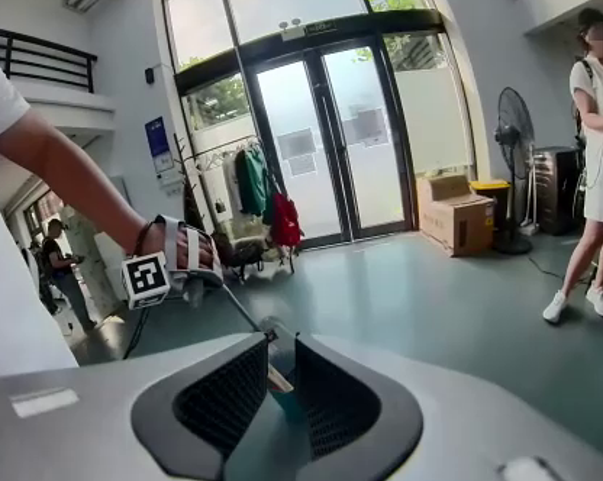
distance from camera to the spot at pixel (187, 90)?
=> 86.8 inches
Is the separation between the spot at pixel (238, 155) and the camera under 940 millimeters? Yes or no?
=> no
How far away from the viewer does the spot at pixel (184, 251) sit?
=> 13.5 inches
